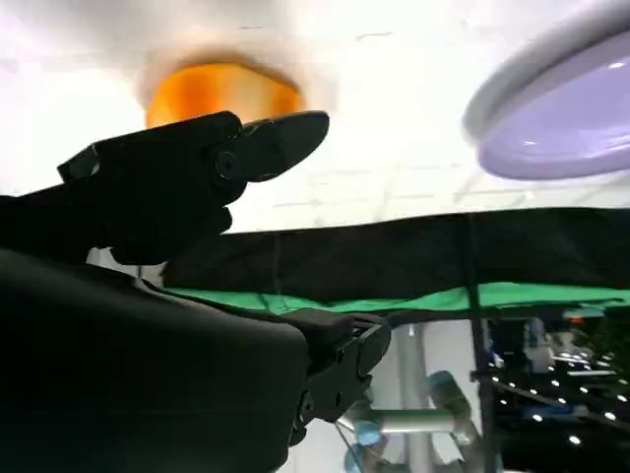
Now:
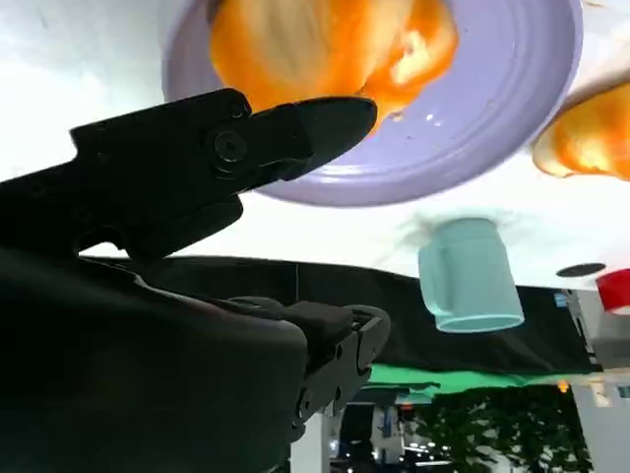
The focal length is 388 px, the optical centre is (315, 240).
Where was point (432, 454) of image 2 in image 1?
[588, 364]
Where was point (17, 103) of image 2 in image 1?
[346, 154]
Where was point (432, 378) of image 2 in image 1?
[616, 295]
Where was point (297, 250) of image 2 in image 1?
[502, 204]
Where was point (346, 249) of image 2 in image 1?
[549, 197]
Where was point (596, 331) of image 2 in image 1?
out of view
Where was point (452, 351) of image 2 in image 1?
out of view
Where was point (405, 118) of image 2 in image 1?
out of view
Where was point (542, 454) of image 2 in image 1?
out of view
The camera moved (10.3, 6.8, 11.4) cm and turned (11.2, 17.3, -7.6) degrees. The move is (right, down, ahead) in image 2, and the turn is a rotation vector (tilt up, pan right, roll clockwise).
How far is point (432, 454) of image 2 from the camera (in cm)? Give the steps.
Match in image 1: (588, 364)
Lens distortion: small
With the camera's turn undone = (588, 364) rotated by (-11.2, -17.3, 7.6) degrees = (434, 456)
Disparity in x = 434 − 432 = 2 px, too small to triangulate
Depth ≈ 431.0 cm
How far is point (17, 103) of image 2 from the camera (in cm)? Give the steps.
Match in image 1: (346, 154)
Lens distortion: small
With the camera's turn undone = (346, 154) rotated by (-11.2, -17.3, 7.6) degrees = (234, 228)
Disparity in x = 234 − 17 = 217 px
Pixels from centre = 234 − 315 = -81 px
Depth = (focal length × move right − pixels from centre × move ahead) / disparity = (388 × 10.3 − (-81) × 11.4) / 217 = (3996.4 − (-923.4)) / 217 = 4919.8 / 217 = 22.7 cm
